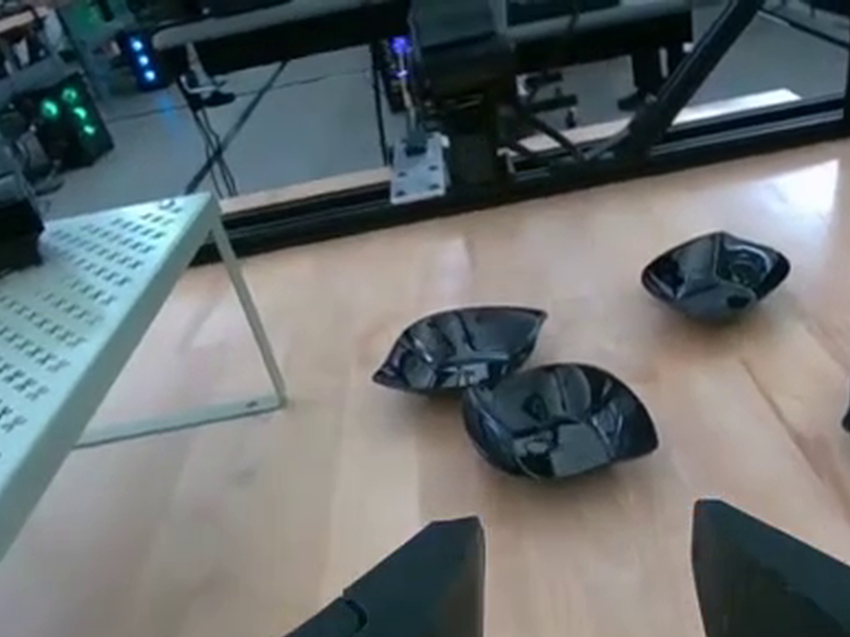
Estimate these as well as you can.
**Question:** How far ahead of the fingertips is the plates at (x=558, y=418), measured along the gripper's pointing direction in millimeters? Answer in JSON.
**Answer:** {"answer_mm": 238}

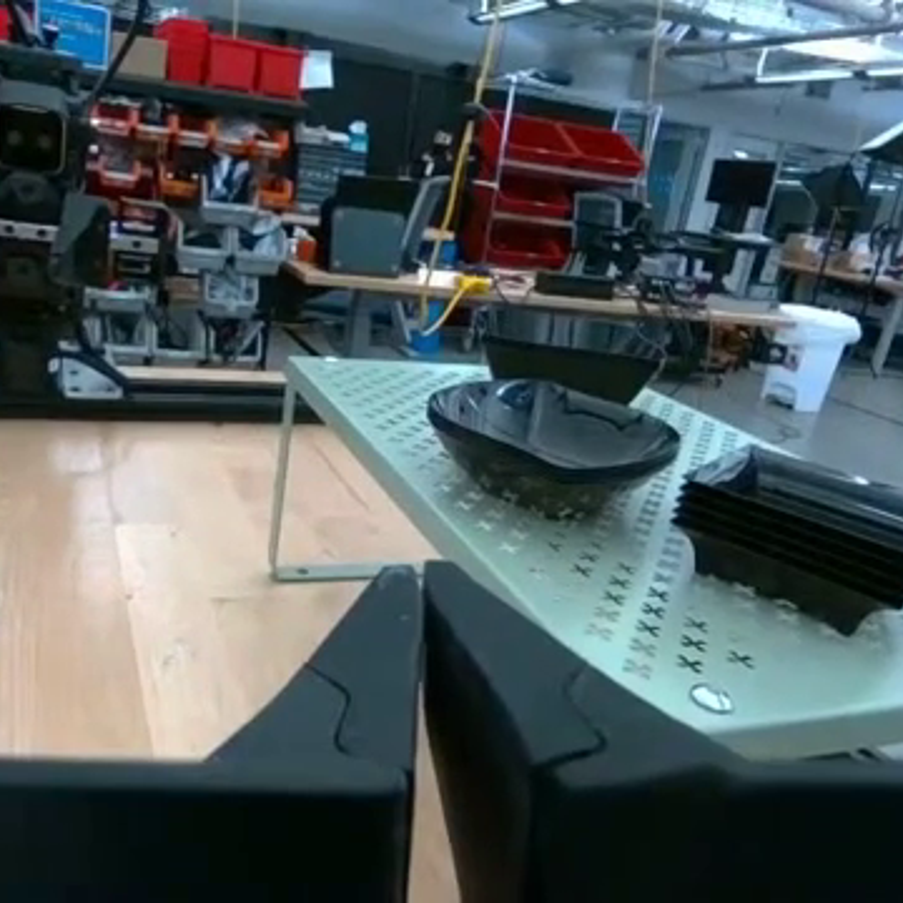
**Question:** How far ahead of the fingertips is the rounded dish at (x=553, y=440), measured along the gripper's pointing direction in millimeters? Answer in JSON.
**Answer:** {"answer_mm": 173}

